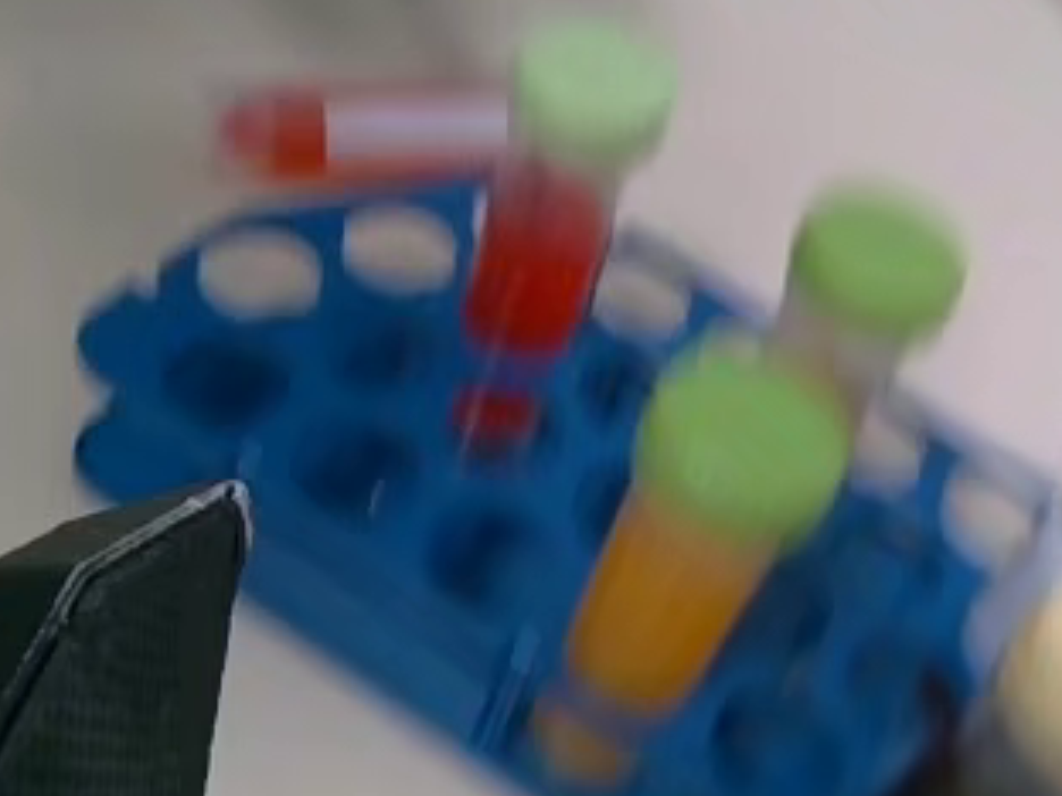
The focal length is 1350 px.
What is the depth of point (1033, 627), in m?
0.22
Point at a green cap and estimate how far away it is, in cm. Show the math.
Location: (876, 263)
Endpoints: (802, 233), (960, 286)
Apparent span = sqrt((960 - 802)**2 + (286 - 233)**2) = 167 px
True span ~ 3.3 cm
Depth = focal length * true span / apparent span = 1350 * 3.3 / 167 = 26.7 cm
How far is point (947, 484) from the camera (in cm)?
34.4
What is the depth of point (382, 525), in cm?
28.1
